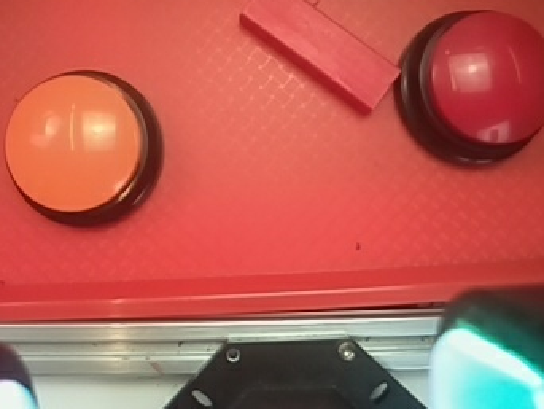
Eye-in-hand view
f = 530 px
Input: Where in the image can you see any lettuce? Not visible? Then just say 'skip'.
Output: skip
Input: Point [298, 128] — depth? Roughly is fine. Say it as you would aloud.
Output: Thirty centimetres
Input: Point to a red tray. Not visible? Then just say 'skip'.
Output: [236, 244]
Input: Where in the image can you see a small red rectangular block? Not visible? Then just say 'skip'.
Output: [320, 43]
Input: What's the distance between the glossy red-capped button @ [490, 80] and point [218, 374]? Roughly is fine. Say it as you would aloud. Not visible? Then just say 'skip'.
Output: Twenty-one centimetres
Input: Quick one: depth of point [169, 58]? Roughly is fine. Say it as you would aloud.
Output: Thirty centimetres
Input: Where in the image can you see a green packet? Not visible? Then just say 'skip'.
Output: skip
